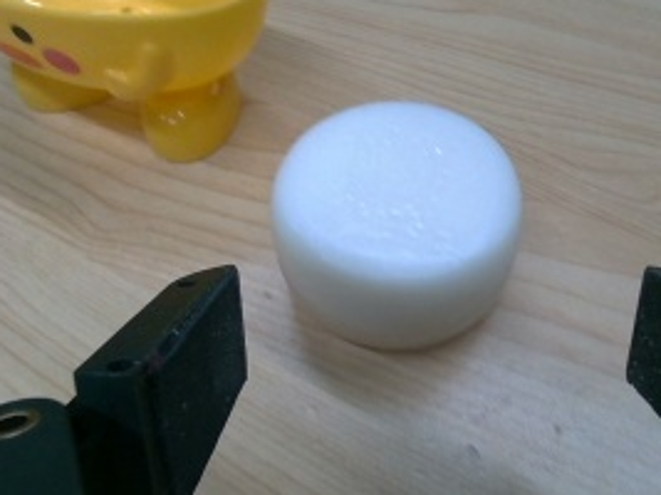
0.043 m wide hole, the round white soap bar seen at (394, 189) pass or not no
